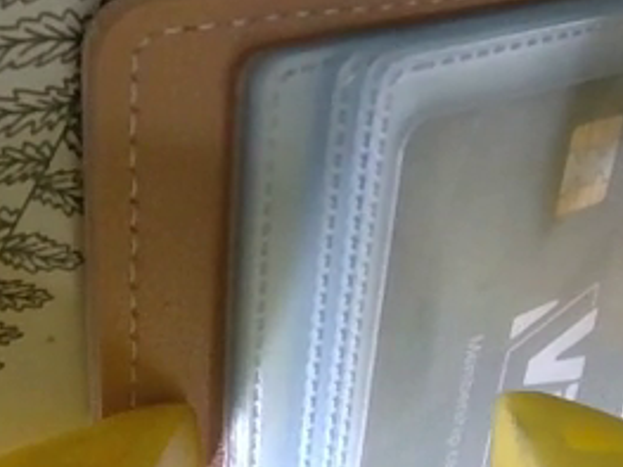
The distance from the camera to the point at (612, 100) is 9.8 cm.
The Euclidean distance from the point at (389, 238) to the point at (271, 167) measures 1.4 cm.
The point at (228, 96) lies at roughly 7.9 cm from the camera.
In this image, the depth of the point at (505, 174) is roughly 9.3 cm.
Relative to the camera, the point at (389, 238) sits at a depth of 8.8 cm.
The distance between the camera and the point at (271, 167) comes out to 8.1 cm.
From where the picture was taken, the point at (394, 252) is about 8.9 cm away.
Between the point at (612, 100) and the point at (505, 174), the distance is 1.6 cm.
